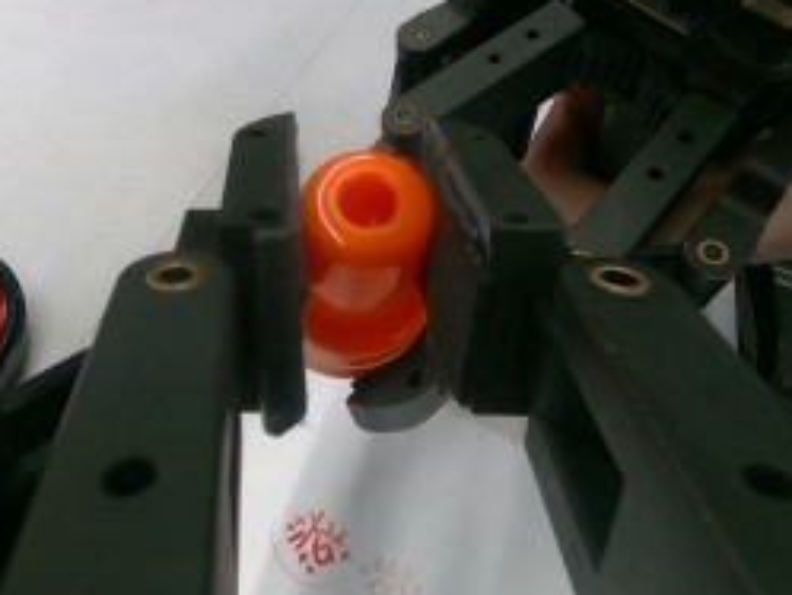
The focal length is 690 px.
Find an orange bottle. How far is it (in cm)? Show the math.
Position in the image: (364, 195)
Endpoints: (368, 151), (368, 367)
Apparent size = 367 - 151 = 216 px
True size ≈ 3.3 cm
Distance = focal length × true size / apparent size = 690 × 3.3 / 216 = 10.5 cm
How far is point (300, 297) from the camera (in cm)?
8.6
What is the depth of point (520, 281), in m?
0.082
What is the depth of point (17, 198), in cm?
23.8
